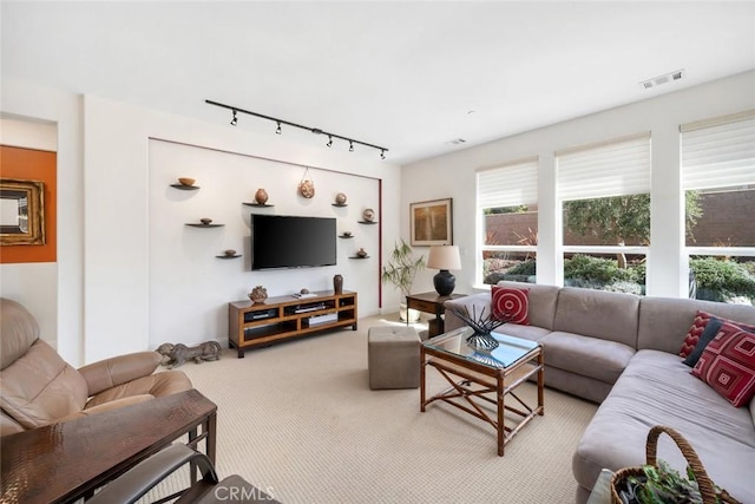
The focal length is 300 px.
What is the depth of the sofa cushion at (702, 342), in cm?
201.6
